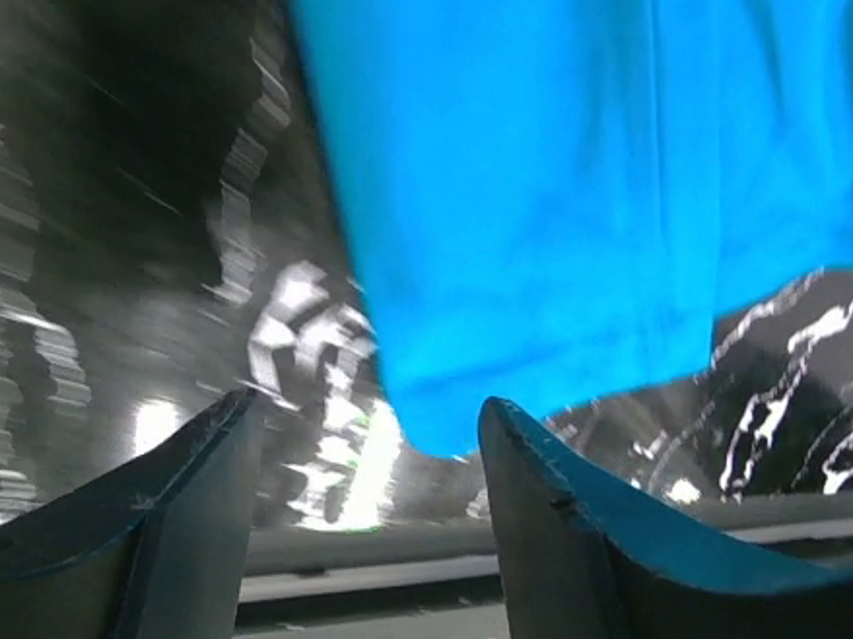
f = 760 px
### What side-to-side motion aligns the claw with the teal cloth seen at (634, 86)? In inches, please.
It comes to 2.3 inches to the right.

### Along the tool's pointing axis, how far past the tip is the teal cloth? In inches, please.
2.6 inches more.

